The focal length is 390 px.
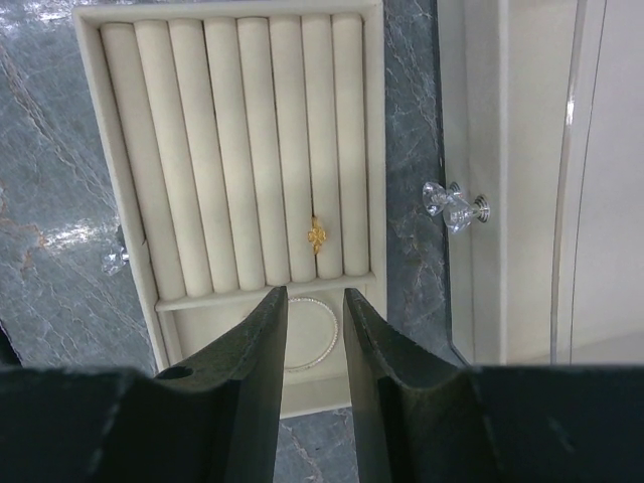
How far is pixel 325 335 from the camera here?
0.26 m

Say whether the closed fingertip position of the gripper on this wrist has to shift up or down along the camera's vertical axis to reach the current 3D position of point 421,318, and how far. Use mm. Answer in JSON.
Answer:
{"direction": "down", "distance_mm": 32}

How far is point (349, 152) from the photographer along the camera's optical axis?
213 mm

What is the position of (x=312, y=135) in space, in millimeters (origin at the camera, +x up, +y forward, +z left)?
(56, 207, 4)

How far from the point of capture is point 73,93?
0.19 m

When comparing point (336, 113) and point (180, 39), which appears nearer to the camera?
point (180, 39)

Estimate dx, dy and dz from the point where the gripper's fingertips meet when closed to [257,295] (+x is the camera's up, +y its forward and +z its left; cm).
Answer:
(-1.0, 7.6, 3.4)

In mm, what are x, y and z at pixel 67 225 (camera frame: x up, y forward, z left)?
(9, 213, 138)

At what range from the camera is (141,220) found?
0.671 feet

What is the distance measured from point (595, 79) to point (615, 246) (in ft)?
0.32

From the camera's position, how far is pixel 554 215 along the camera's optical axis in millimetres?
214

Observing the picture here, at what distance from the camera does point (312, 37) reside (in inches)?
7.49

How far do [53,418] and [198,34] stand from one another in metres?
0.19

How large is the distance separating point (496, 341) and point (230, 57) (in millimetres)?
199

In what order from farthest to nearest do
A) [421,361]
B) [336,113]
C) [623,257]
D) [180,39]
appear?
[623,257]
[336,113]
[180,39]
[421,361]

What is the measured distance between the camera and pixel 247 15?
7.09 inches

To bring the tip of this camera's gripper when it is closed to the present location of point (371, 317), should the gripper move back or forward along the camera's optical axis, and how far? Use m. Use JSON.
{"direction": "back", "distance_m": 0.038}

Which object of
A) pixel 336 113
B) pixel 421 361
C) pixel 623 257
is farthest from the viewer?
pixel 623 257

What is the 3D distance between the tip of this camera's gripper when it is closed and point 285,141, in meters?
0.09

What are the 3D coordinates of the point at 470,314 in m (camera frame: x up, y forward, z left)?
(-0.044, 0.238, -0.091)

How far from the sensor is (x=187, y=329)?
242 millimetres

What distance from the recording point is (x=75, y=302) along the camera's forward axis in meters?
0.23

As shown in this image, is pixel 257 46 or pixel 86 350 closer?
pixel 257 46

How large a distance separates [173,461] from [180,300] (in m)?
0.19

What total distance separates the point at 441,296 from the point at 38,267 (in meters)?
0.25

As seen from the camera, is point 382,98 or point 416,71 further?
point 416,71
